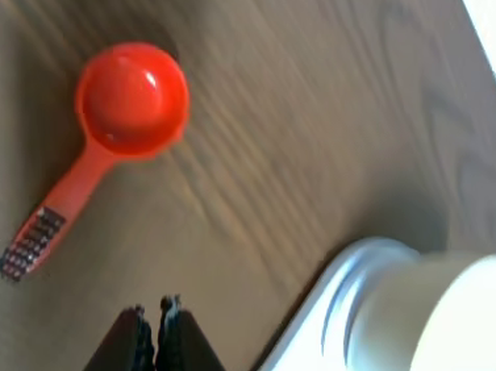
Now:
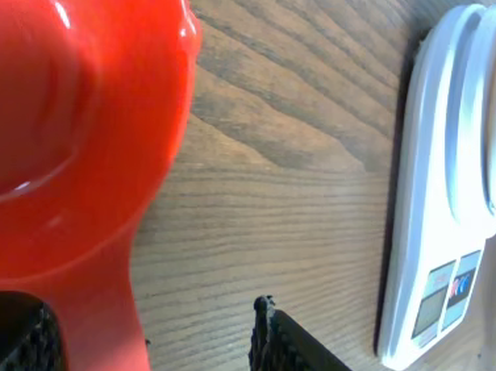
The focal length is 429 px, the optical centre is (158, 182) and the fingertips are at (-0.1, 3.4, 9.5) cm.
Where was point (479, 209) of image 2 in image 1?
[339, 364]
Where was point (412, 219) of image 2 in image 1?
[289, 336]
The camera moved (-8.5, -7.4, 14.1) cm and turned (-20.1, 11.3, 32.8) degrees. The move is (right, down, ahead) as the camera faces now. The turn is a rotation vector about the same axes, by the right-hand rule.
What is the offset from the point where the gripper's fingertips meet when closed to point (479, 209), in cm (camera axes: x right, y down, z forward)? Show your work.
In image 1: (339, 364)
Lens distortion: small
Without the rotation = (339, 364) rotated by (20.1, -11.3, -32.8) degrees = (265, 116)
Parallax in x = 265 - 479 = -214 px
Pixels from centre = 265 - 158 = 107 px
Depth = (focal length * move right - pixels from centre * move ahead) / parallax = (429 * (-8.5) - 107 * 14.1) / (-214) = (-3646.5 - 1508.7) / (-214) = -5155.2 / (-214) = 24.1 cm
Right of the camera: about 18.3 cm
Down from the camera: about 1.6 cm
Offset = (right, down, depth) - fingertips = (18.3, 1.6, 24.1) - (-0.1, 3.4, 9.5) = (18.4, -1.8, 14.6) cm
Between the fingers? no
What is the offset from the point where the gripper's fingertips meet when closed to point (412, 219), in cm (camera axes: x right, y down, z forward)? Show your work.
In image 1: (289, 336)
Lens distortion: small
Without the rotation = (289, 336) rotated by (20.1, -11.3, -32.8) degrees = (218, 119)
Parallax in x = 218 - 412 = -194 px
Pixels from centre = 218 - 158 = 60 px
Depth = (focal length * move right - pixels from centre * move ahead) / parallax = (429 * (-8.5) - 60 * 14.1) / (-194) = (-3646.5 - 846) / (-194) = -4492.5 / (-194) = 23.2 cm
Right of the camera: about 13.9 cm
Down from the camera: about 2.0 cm
Offset = (right, down, depth) - fingertips = (13.9, 2.0, 23.2) - (-0.1, 3.4, 9.5) = (14.0, -1.4, 13.7) cm
Between the fingers? no
